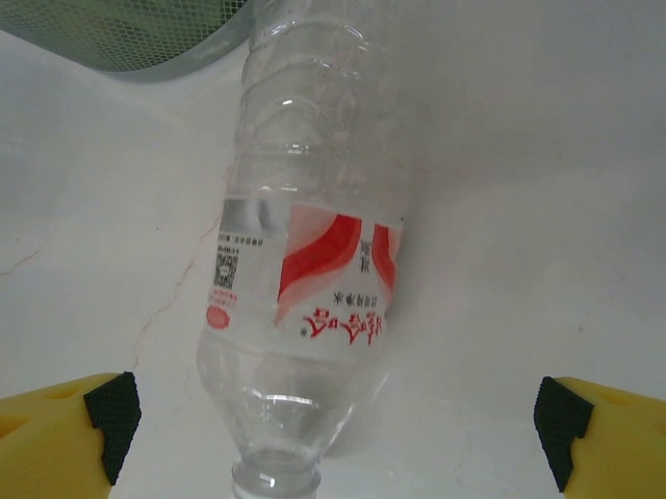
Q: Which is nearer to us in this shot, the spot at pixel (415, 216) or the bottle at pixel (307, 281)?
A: the bottle at pixel (307, 281)
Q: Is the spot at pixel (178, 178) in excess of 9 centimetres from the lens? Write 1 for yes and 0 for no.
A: 1
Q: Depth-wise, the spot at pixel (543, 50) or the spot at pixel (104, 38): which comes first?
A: the spot at pixel (543, 50)
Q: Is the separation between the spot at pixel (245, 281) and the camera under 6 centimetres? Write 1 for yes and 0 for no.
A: 0
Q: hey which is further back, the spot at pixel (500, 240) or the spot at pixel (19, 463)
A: the spot at pixel (500, 240)
